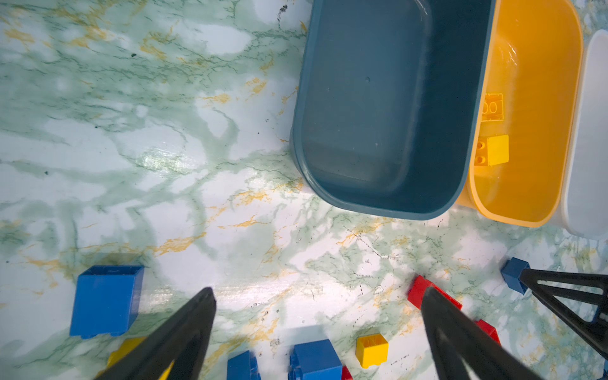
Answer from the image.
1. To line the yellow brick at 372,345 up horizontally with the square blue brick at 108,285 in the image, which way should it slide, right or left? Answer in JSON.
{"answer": "left"}
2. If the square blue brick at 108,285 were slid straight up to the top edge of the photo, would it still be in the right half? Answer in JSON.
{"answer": "no"}
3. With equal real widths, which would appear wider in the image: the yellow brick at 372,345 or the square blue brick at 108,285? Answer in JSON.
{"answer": "the square blue brick"}
